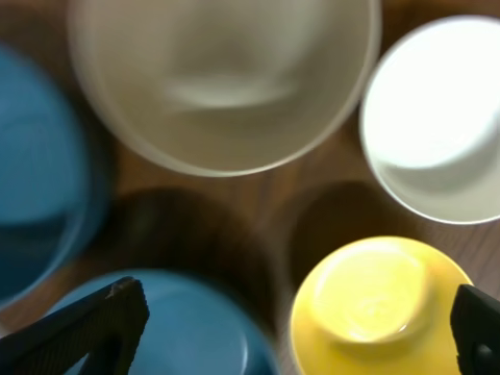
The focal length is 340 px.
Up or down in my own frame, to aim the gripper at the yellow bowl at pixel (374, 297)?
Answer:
down
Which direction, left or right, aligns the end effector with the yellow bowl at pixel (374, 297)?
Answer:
right
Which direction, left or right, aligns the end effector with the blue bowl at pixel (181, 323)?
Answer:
left
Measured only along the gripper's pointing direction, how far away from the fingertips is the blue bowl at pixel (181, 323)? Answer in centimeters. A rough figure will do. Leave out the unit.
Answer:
12
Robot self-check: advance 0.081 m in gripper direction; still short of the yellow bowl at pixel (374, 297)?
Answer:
yes
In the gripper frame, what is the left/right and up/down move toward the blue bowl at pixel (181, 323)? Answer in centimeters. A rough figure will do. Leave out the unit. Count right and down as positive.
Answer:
-9, 14
